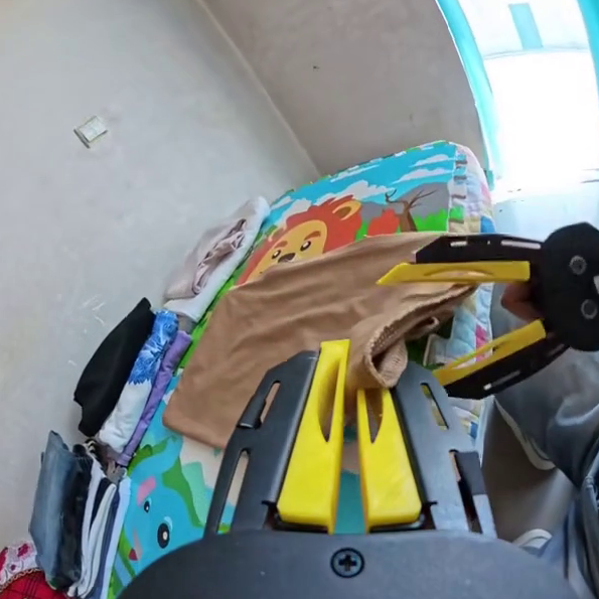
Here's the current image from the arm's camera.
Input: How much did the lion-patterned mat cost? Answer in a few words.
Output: Can't tell from the photo.
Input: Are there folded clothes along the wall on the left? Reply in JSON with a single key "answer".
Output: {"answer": "yes"}
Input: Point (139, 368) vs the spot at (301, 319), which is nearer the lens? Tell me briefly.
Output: Going with the spot at (301, 319).
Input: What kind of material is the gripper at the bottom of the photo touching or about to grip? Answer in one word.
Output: Fabric
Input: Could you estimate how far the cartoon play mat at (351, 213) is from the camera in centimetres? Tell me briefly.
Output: About 67.2 cm from the camera.
